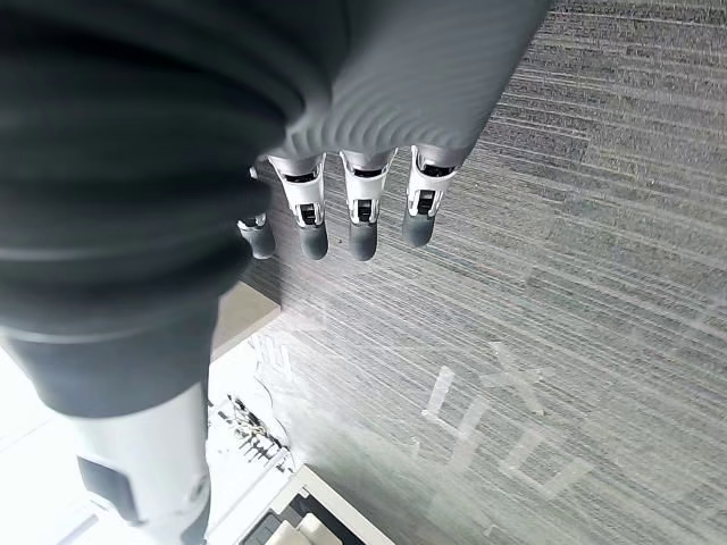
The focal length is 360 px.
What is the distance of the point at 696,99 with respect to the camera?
0.437 meters

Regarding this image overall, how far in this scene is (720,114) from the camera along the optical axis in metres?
0.429

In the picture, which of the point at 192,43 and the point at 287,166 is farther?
the point at 287,166

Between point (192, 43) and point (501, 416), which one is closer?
point (192, 43)

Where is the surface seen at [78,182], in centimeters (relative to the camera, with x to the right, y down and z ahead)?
(-3.4, -1.4, 4.6)

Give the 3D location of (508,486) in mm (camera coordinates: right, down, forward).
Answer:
(524, 629, 1165)

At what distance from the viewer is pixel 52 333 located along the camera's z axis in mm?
51

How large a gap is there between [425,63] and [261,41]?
1.67 inches

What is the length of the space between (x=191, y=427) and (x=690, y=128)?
0.656m

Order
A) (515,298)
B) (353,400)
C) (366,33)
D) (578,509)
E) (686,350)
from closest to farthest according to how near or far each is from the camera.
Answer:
(366,33) < (686,350) < (515,298) < (578,509) < (353,400)

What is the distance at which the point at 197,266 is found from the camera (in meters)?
0.061

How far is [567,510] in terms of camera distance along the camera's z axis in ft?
3.371

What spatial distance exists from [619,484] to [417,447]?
731 mm

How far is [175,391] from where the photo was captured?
0.066 meters

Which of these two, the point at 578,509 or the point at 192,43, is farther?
the point at 578,509

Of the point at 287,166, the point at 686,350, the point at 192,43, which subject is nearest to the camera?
the point at 192,43

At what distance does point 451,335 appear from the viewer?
3.190 feet

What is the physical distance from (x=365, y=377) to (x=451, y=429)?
1.248 ft

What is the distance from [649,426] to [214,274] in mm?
943

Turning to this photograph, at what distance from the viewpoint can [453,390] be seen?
3.587 feet

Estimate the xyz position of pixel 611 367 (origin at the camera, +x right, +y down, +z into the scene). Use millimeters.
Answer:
(519, 148, 705)

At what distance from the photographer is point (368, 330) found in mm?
1250

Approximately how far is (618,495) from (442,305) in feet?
2.012
